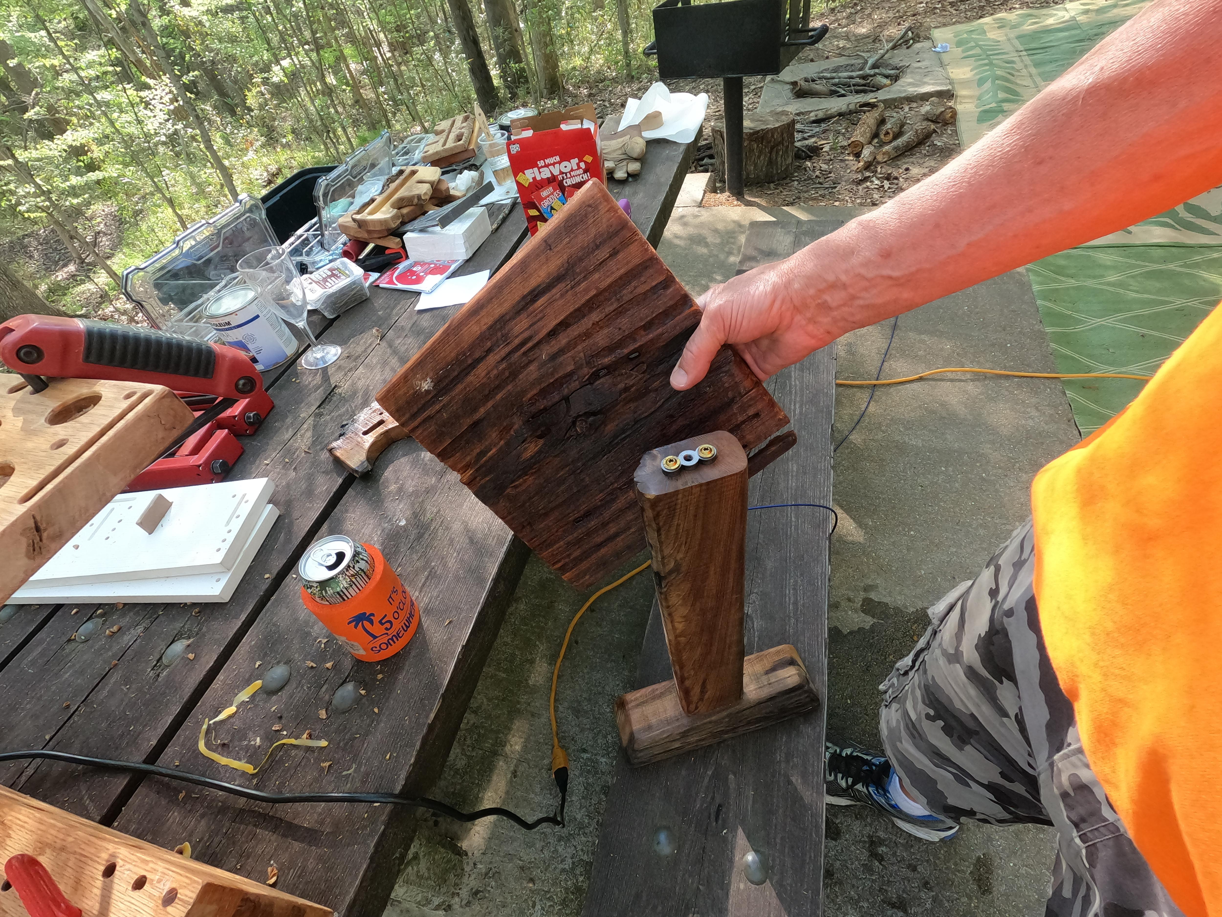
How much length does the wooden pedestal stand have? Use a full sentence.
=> The estimate for the length of the wooden pedestal stand is 0.265 m.
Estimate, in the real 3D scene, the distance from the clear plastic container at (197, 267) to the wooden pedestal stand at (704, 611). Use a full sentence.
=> The distance separating the clear plastic container at (197, 267) and the wooden pedestal stand at (704, 611) is roughly 1.020 m.
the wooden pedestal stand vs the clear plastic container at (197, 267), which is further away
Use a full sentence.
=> Out of the wooden pedestal stand and the clear plastic container at (197, 267), the one further from the camera is the clear plastic container.
